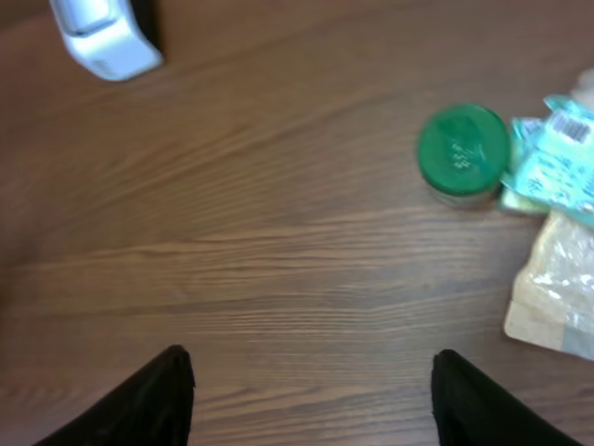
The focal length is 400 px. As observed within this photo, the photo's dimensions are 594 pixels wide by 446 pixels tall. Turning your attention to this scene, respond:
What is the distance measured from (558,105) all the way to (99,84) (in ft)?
1.769

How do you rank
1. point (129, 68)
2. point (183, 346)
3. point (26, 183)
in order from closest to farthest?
point (183, 346), point (129, 68), point (26, 183)

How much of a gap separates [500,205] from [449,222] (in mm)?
45

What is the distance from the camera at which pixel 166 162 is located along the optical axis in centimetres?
49.1

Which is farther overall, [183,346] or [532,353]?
[183,346]

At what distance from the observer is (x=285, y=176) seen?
42.6 centimetres

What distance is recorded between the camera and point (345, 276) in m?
0.388

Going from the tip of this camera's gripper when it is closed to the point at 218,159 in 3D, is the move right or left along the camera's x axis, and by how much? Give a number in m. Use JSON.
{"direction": "left", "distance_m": 0.094}

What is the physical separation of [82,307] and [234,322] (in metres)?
0.222

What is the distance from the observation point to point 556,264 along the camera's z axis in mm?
287

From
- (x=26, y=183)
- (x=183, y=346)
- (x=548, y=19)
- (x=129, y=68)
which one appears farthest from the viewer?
(x=26, y=183)

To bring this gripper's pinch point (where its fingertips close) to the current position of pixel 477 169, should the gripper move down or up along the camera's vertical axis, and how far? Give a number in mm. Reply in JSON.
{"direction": "up", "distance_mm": 72}

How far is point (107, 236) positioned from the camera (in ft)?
1.692

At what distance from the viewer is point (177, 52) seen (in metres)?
0.505

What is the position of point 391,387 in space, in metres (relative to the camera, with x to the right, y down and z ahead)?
(0.087, 0.149, 0.360)

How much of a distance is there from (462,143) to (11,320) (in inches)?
24.11

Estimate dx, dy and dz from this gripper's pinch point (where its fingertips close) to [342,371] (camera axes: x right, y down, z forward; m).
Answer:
(0.038, 0.106, 0.285)

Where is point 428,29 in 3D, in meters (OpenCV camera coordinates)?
(0.129, -0.189, 0.382)

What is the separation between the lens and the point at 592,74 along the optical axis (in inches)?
11.73

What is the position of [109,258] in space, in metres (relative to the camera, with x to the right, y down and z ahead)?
(-0.231, 0.044, 0.510)

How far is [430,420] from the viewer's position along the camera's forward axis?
13.54 inches

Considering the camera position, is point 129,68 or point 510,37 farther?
point 129,68

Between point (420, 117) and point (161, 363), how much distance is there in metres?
0.352

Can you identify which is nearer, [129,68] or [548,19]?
[548,19]

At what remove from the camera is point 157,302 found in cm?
47.3

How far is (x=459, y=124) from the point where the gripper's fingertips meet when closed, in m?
0.241

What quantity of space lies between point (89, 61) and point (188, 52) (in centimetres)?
12.0
